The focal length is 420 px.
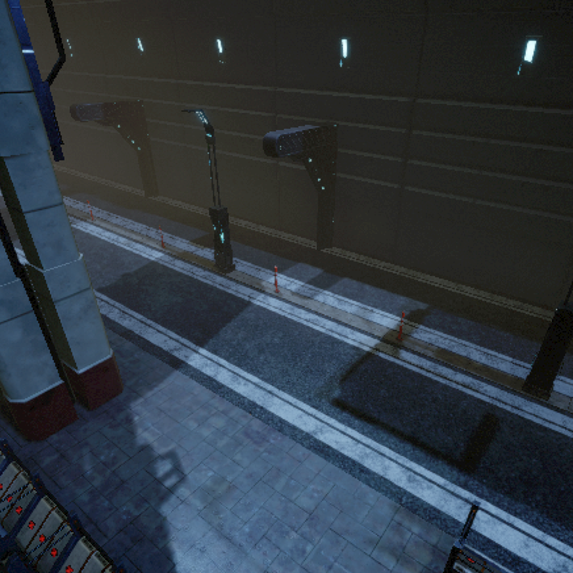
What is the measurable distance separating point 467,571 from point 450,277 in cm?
1160

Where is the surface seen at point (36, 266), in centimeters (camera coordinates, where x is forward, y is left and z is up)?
(843, 480, 35)

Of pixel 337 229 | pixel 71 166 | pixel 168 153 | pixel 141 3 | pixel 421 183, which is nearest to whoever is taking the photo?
pixel 421 183

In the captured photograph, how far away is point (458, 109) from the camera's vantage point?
528 inches

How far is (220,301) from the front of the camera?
47.5 feet

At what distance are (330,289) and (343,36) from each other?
28.6 feet

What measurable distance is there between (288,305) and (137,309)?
4.96m

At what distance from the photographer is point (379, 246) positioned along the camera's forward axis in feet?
56.7

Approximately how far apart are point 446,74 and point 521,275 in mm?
6917

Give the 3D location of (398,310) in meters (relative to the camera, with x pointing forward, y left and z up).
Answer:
(13.79, -3.76, -0.85)

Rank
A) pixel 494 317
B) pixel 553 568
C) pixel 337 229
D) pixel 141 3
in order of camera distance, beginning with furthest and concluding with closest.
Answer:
1. pixel 141 3
2. pixel 337 229
3. pixel 494 317
4. pixel 553 568

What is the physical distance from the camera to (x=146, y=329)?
13.0 meters

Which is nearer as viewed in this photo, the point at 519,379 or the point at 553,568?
the point at 553,568

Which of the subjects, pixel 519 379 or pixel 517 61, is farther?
pixel 517 61

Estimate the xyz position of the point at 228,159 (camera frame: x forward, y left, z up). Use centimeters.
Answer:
(2073, 271, 591)

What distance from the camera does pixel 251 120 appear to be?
18.9m

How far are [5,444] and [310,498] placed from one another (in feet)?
18.5

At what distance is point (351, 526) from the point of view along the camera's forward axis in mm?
7204

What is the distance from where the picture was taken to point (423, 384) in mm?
10547

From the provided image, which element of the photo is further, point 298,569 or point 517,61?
point 517,61

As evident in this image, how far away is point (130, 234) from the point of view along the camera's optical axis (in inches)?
785

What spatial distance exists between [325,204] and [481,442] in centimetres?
1130

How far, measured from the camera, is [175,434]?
9252mm
